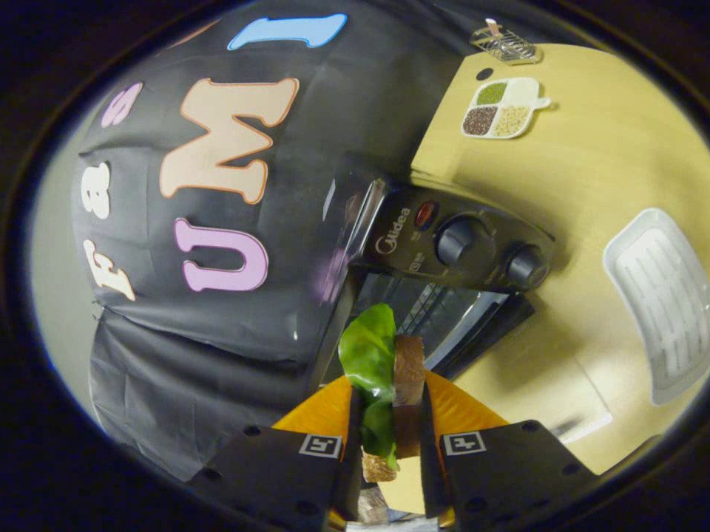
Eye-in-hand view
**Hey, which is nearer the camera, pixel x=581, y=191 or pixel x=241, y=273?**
Pixel x=581, y=191

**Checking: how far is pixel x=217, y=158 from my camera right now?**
0.491 m

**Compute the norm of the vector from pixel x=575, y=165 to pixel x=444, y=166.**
0.287 m

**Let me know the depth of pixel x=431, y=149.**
0.480 m

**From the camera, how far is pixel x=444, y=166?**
0.422 m

